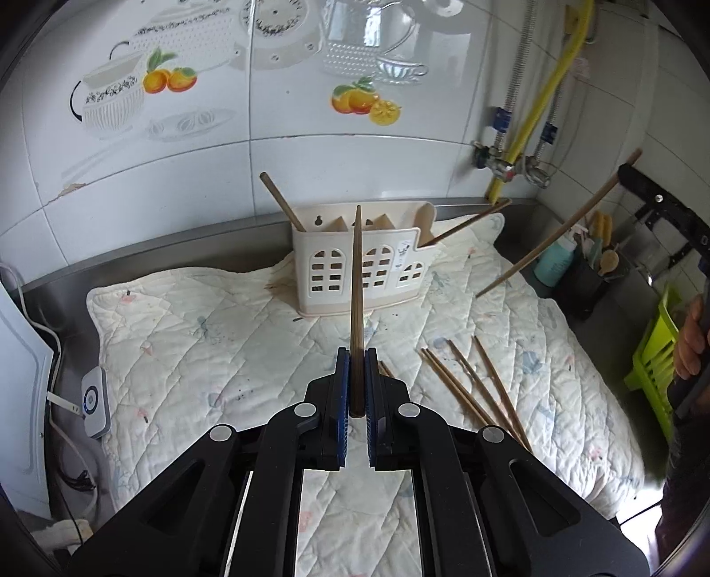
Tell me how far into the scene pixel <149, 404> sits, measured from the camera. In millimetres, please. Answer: Roughly 244mm.
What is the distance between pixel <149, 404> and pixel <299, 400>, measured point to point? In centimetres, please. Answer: Best guess: 19.9cm.
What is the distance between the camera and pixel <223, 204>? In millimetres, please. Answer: It's 319mm away.
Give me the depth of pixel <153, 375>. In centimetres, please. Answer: Around 27.2cm.
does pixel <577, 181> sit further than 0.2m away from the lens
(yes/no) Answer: Yes
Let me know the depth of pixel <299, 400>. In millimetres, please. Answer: Looks like 294mm.
